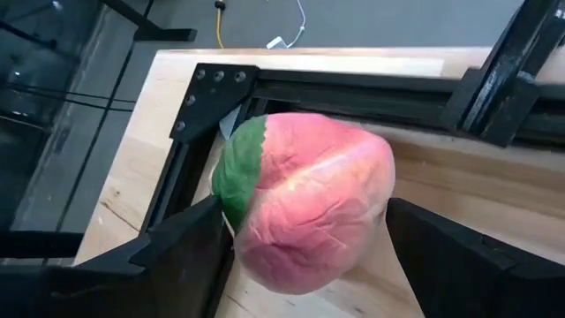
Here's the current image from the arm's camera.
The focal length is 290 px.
Q: Range to the spot at pixel x=116, y=100?
(A) 77 cm
(B) 128 cm
(C) 46 cm
(D) 212 cm
A: D
Q: From this vantage point, how far off is the green leaf at x=238, y=172?
(A) 10 cm
(B) 6 cm
(C) 17 cm
(D) 28 cm
A: A
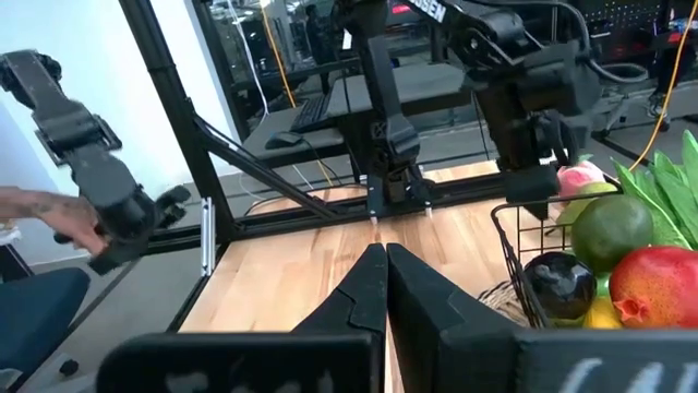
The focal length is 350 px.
Q: Range to the spot at pixel x=121, y=100?
(A) 146 cm
(B) 74 cm
(C) 287 cm
A: C
Q: From this vantage point, how far off is the spot at pixel x=327, y=314?
(A) 3 cm
(B) 6 cm
A: B
